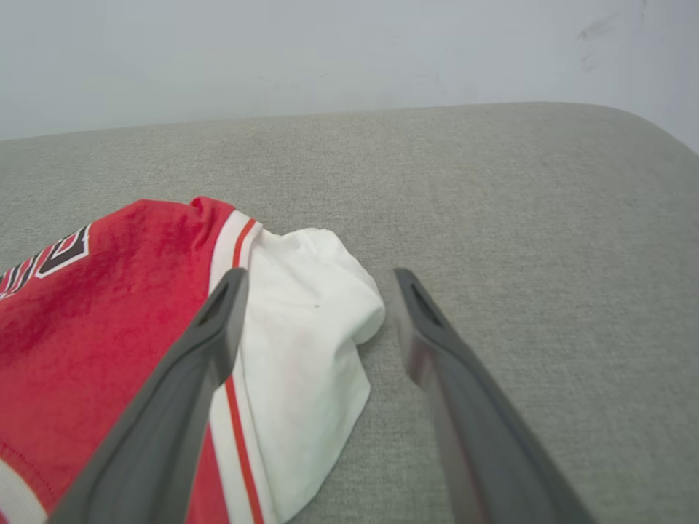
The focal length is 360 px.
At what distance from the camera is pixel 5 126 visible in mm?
531

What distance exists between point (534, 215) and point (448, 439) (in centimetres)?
21.2

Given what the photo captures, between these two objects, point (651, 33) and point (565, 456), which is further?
point (651, 33)

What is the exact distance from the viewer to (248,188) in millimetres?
266

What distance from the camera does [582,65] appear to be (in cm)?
50.9

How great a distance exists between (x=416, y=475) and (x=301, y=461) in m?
0.05

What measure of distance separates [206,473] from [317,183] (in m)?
0.20

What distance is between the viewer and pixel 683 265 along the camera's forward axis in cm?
21.8

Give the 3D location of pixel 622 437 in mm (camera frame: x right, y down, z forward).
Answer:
(114, 73, 155)

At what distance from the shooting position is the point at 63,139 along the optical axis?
1.194ft

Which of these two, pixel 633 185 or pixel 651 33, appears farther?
pixel 651 33

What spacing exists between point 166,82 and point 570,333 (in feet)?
1.91

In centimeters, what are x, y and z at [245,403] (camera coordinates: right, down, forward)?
(-4.4, 6.0, 14.7)

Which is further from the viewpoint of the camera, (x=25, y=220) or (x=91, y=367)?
(x=25, y=220)

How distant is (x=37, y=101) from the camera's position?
50.7cm

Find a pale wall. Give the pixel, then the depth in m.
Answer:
[213,58], 0.481 m

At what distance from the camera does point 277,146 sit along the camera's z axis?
31.5 cm

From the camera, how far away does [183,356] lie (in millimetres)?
73
